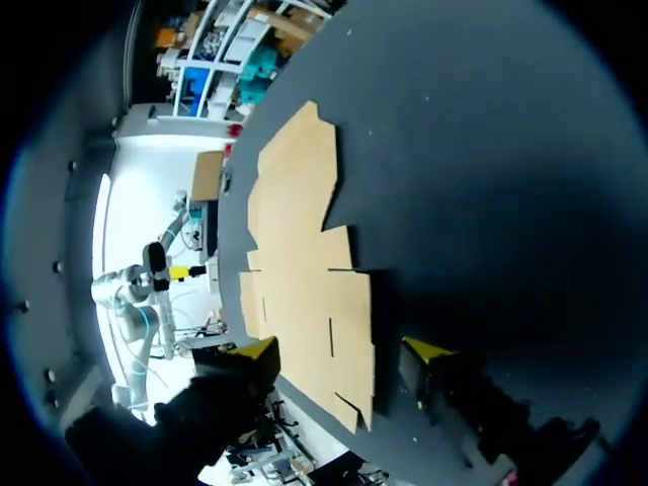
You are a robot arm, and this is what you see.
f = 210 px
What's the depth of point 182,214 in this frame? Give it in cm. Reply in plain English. Measured from the camera, point 182,214 is 120.4 cm away.
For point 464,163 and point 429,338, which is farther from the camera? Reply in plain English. Out of point 464,163 and point 429,338, the one further from the camera is point 429,338.
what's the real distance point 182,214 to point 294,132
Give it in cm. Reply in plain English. Between point 182,214 and point 294,132, the distance is 143.7 cm.
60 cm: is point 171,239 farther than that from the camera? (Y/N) Y
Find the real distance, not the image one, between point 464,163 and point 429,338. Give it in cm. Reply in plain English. A straight line from point 464,163 to point 429,338 would be 11.5 cm long.
